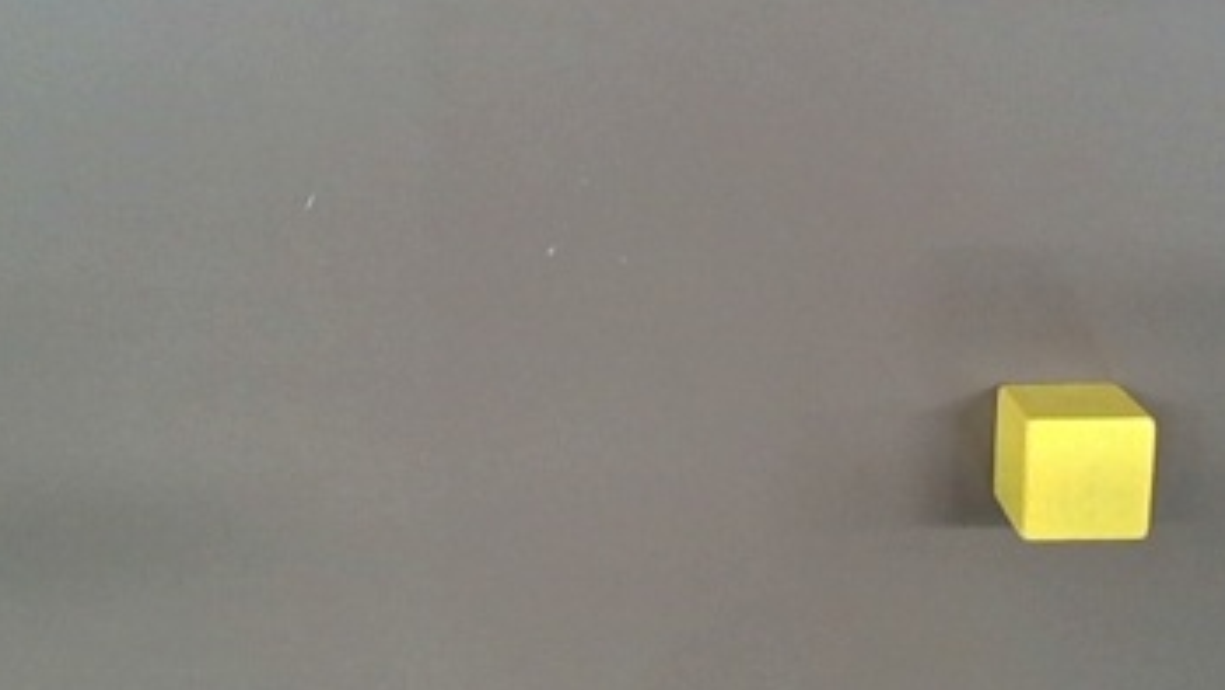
Q: How wide does the hand have to open to take the block?
A: 2.4 in
